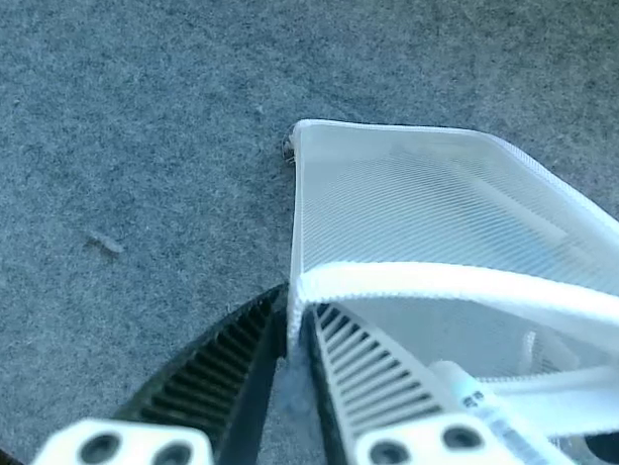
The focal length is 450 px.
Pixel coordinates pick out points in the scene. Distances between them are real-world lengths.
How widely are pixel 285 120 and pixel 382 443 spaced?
0.261 metres

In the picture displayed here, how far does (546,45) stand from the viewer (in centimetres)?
30.0

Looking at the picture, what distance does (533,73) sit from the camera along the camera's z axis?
298mm

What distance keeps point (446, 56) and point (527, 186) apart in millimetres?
101

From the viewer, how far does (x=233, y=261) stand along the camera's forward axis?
297 millimetres

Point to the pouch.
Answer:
(416,200)

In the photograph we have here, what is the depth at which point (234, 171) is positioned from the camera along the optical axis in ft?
1.001

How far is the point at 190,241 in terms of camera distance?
301 mm

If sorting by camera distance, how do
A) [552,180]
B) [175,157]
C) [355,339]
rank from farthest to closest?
[175,157]
[552,180]
[355,339]

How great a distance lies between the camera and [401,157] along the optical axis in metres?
0.292

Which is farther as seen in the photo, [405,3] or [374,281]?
[405,3]

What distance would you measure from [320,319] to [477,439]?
0.051 meters

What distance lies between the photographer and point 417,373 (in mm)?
91

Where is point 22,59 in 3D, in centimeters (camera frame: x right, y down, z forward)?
(-20.7, -12.5, 32.7)

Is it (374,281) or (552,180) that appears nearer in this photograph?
(374,281)

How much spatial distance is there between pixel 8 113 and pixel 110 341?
178mm

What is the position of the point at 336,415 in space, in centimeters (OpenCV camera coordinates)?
(0.5, 3.3, 8.3)

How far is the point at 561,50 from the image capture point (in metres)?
0.299
